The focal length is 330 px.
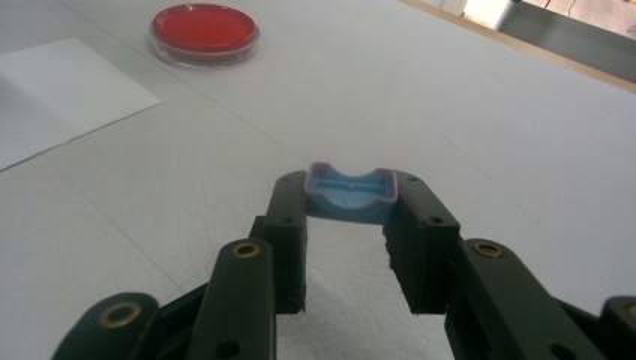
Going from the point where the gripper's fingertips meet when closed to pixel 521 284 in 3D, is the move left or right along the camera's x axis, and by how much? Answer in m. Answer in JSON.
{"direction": "right", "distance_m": 0.026}

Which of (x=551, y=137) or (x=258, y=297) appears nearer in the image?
(x=258, y=297)

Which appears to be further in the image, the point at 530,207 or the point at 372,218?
the point at 530,207

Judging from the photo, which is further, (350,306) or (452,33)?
(452,33)

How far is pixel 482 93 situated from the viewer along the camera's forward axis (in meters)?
0.27

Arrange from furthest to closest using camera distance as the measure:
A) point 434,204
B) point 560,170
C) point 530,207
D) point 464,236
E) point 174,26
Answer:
point 174,26 > point 560,170 > point 530,207 > point 464,236 > point 434,204

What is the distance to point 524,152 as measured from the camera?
8.83 inches

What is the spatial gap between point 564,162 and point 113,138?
11.20 inches

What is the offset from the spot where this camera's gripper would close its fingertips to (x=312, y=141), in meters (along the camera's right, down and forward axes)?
(-0.012, -0.029, 0.085)

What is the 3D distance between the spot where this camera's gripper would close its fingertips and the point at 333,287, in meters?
0.05

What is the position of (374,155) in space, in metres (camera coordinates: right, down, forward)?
(0.034, -0.015, 0.198)

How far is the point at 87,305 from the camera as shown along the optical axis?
11.8 cm

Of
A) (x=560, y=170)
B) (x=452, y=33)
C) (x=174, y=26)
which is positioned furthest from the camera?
(x=452, y=33)

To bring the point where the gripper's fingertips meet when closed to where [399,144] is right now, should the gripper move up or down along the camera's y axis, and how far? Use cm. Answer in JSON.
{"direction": "up", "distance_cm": 2.9}

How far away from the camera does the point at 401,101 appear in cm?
24.2

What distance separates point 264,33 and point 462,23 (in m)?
0.28

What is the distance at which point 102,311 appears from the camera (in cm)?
5.2

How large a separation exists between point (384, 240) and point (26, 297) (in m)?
0.14

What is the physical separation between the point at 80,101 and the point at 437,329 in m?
0.22

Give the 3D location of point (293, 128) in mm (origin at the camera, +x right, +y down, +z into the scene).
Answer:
(-15, -32, 202)

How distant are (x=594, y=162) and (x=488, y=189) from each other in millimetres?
102

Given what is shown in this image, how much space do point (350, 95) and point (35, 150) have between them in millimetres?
187

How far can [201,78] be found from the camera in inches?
8.78

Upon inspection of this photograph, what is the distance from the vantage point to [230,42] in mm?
237

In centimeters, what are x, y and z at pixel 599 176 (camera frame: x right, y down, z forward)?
(19.0, -0.2, 21.9)

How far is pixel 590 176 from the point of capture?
8.56 inches

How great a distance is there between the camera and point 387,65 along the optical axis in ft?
0.91
